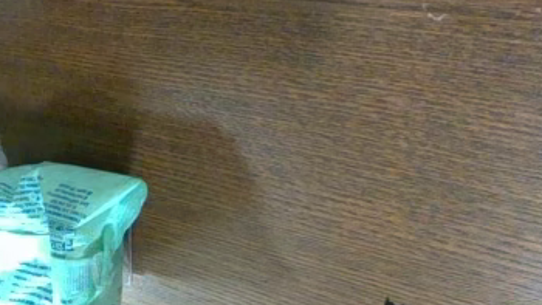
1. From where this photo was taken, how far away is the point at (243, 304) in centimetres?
19.5 cm
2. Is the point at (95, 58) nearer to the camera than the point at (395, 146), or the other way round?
The point at (395, 146)
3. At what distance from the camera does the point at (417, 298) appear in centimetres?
16.0 cm
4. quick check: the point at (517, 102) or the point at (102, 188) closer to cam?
The point at (517, 102)
